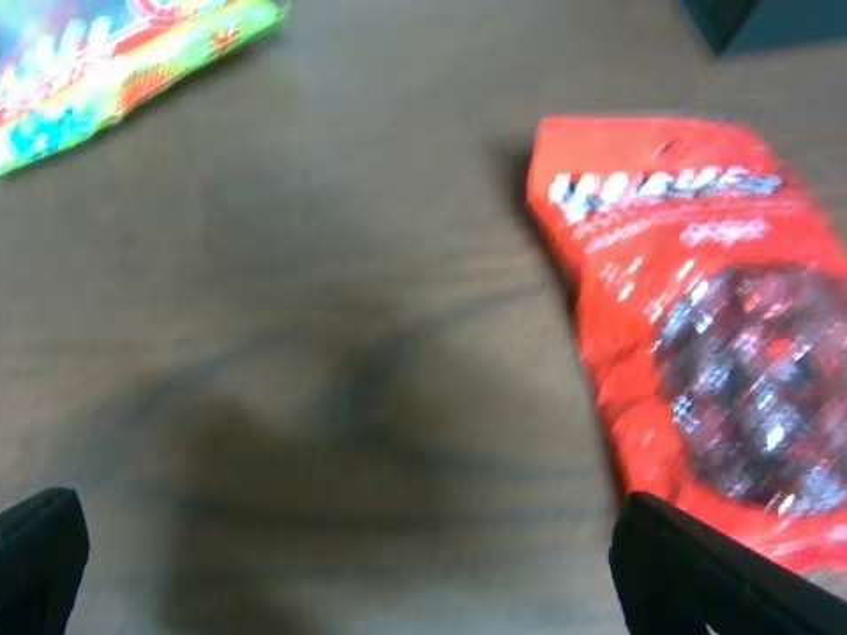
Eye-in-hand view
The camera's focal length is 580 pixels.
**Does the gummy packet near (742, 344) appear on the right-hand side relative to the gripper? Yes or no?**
yes

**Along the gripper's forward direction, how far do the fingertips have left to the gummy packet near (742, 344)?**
3.3 in in the pointing direction.

